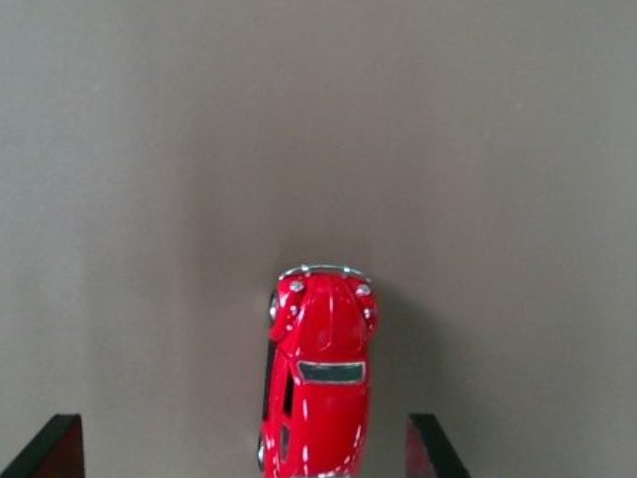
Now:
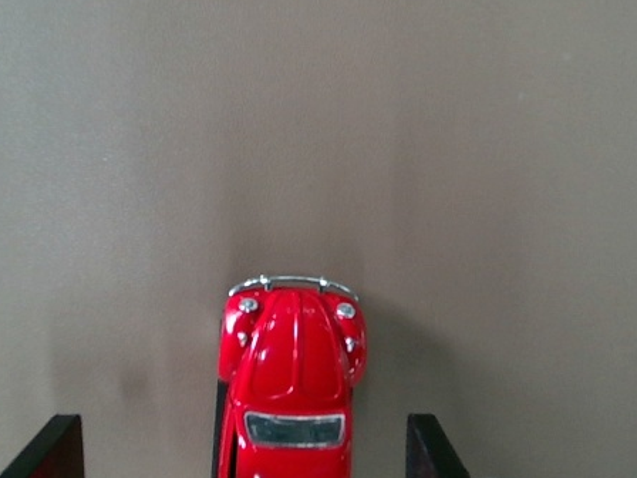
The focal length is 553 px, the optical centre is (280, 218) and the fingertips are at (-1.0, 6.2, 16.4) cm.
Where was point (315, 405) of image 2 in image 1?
[345, 355]
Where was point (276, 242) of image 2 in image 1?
[310, 240]
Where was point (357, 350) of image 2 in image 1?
[372, 318]
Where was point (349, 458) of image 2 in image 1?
[368, 393]
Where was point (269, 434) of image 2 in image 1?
[314, 375]
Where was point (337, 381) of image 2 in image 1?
[359, 339]
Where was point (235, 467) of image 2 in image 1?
[291, 398]
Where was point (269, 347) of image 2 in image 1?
[312, 315]
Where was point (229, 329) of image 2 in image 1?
[282, 303]
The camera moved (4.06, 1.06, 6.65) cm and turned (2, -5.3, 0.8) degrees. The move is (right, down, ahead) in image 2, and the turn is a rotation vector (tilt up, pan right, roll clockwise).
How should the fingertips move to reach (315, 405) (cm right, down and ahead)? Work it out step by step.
Match in image 1: (345, 355)
Lens distortion: small
With the camera's turn undone = (345, 355) rotated by (-2, 5.3, -0.8) degrees = (401, 377)
Parallax in x = 401 - 315 = 86 px
Pixels from centre = 401 - 280 = 121 px
Depth = (focal length × move right - pixels from centre × move ahead) / parallax = (553 × 4.06 - 121 × 6.65) / 86 = (2245.18 - 804.65) / 86 = 1440.53 / 86 = 16.8 cm
Right of the camera = (x - centre x) × depth / focal length = (315 - 280) × 16.8 / 553 = 1.1 cm
Down from the camera = (y - centre y) × depth / focal length = (405 - 218) × 16.8 / 553 = 5.7 cm
From the fingertips = (right, down, depth) - fingertips = (1.1, 5.7, 16.8) - (-1.0, 6.2, 16.4) = (2.1, -0.5, 0.4) cm
Between the fingers? maybe
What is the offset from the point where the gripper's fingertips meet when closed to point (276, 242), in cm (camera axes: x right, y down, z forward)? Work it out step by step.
Match in image 1: (310, 240)
Lens distortion: small
With the camera's turn undone = (310, 240) rotated by (-2, 5.3, -0.8) degrees = (362, 259)
Parallax in x = 362 - 276 = 86 px
Pixels from centre = 362 - 280 = 82 px
Depth = (focal length × move right - pixels from centre × move ahead) / parallax = (553 × 4.06 - 82 × 6.65) / 86 = (2245.18 - 545.3) / 86 = 1699.88 / 86 = 19.8 cm
Right of the camera = (x - centre x) × depth / focal length = (276 - 280) × 19.8 / 553 = -0.1 cm
Down from the camera = (y - centre y) × depth / focal length = (242 - 218) × 19.8 / 553 = 0.9 cm
From the fingertips = (right, down, depth) - fingertips = (-0.1, 0.9, 19.8) - (-1.0, 6.2, 16.4) = (0.9, -5.3, 3.4) cm
Between the fingers? no
